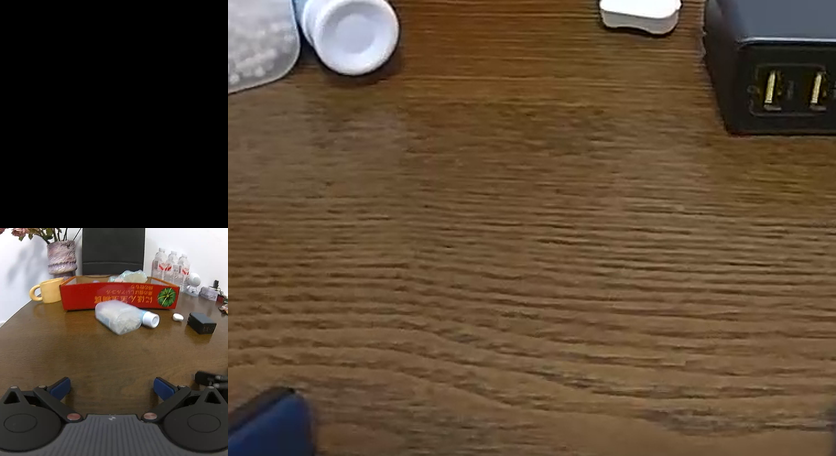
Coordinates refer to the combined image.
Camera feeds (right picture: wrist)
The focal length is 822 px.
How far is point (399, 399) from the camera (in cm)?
16.1
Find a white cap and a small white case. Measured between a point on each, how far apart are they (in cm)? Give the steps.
White cap: pixel (343, 15), depth ≈ 24.2 cm
Small white case: pixel (636, 7), depth ≈ 27.8 cm
Offset in the image plane ≈ 9.3 cm
Depth offset = 27.8 − 24.2 = 3.6 cm
Straight-line distance = √(offset in the image plane² + depth offset²) = √(9.3² + 3.6²) = 10.0 cm
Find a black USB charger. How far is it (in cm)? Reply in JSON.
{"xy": [811, 64], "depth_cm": 22.1}
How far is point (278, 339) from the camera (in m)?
0.173
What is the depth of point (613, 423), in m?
0.157
